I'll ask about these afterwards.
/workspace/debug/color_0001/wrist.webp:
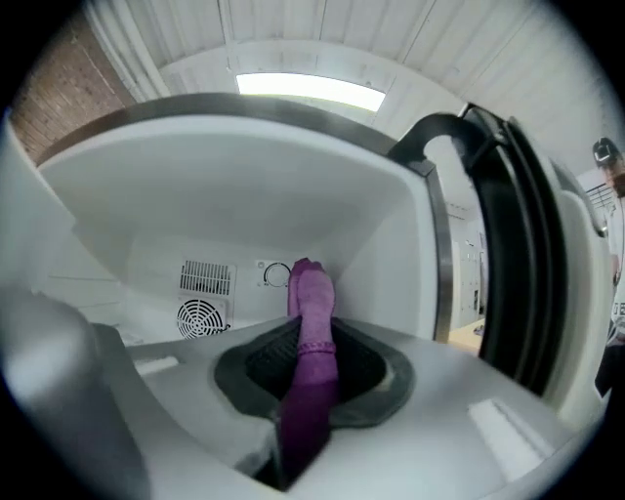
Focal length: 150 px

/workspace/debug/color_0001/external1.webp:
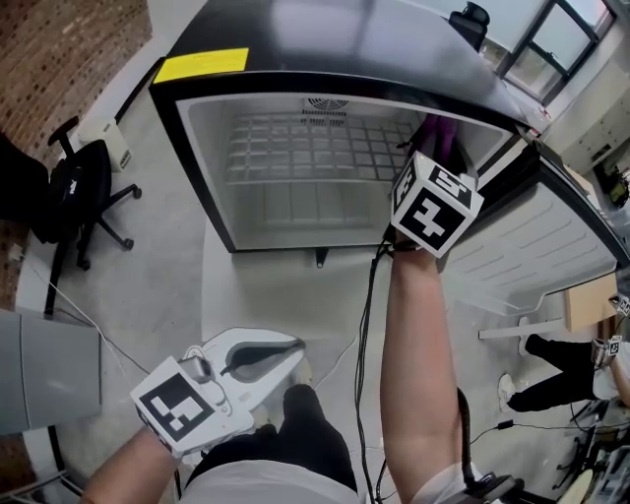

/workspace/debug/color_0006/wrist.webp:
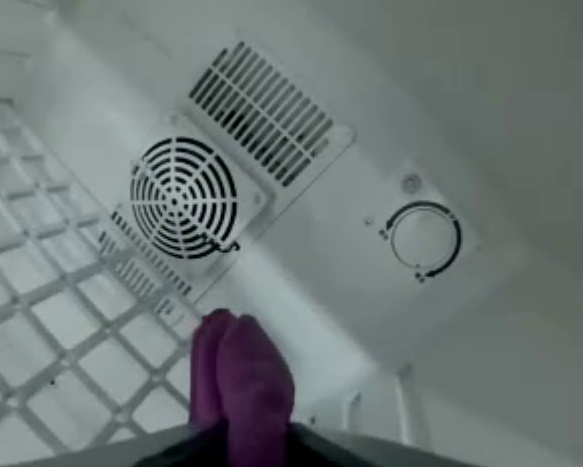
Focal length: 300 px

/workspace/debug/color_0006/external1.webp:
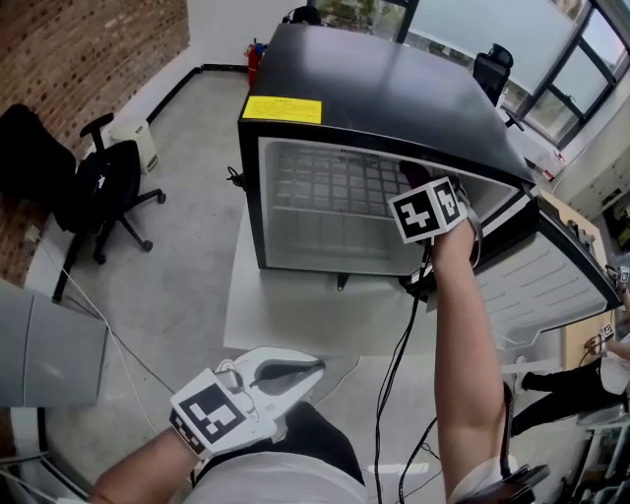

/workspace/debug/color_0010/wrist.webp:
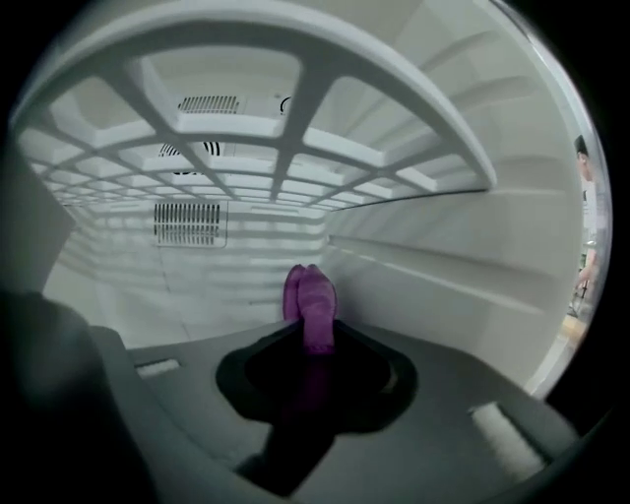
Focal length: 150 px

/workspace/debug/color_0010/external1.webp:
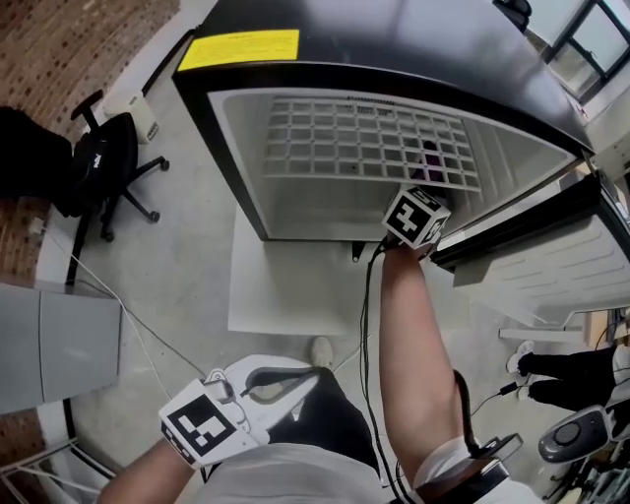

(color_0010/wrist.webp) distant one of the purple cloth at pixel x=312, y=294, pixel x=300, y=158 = pixel x=300, y=158
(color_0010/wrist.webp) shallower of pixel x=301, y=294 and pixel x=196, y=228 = pixel x=301, y=294
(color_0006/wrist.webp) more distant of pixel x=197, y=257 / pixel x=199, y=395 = pixel x=197, y=257
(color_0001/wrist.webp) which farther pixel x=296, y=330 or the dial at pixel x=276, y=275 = the dial at pixel x=276, y=275
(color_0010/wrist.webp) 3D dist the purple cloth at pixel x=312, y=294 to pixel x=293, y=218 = 97 millimetres
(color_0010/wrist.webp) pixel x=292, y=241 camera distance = 175 millimetres
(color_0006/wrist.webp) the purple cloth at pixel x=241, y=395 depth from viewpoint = 95 millimetres
